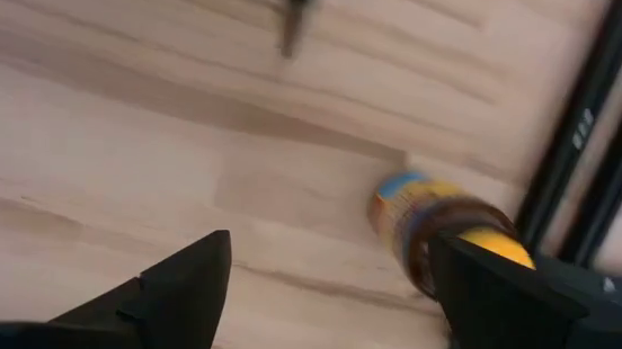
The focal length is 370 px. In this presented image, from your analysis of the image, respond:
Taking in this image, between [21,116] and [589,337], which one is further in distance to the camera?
[21,116]

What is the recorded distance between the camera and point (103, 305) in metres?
0.061

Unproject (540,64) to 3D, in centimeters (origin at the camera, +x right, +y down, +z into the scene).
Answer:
(19.5, -9.3, 31.6)

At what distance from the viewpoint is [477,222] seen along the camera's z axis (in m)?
0.216

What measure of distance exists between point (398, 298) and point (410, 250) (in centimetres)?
13.3

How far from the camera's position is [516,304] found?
71 millimetres

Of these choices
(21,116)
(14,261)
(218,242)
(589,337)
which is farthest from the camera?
(14,261)

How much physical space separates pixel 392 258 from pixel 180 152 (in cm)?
21.2

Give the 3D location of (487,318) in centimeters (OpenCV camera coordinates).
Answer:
(3.8, 3.1, 8.0)

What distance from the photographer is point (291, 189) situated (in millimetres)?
318

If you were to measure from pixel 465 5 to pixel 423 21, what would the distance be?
37mm

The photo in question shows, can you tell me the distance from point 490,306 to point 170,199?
282 millimetres

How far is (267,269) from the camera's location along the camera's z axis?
0.332 meters

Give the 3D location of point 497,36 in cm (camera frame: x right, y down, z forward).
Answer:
(15.5, -11.5, 30.8)

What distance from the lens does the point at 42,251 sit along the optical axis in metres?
0.311

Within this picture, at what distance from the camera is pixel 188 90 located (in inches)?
11.60

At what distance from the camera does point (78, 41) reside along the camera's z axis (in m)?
0.280

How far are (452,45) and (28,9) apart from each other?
33.5cm

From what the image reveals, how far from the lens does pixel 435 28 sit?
30.2 centimetres

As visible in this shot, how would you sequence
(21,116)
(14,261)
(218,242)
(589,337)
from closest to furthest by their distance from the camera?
(589,337) → (218,242) → (21,116) → (14,261)

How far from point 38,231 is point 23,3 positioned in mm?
184

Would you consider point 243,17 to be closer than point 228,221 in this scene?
Yes
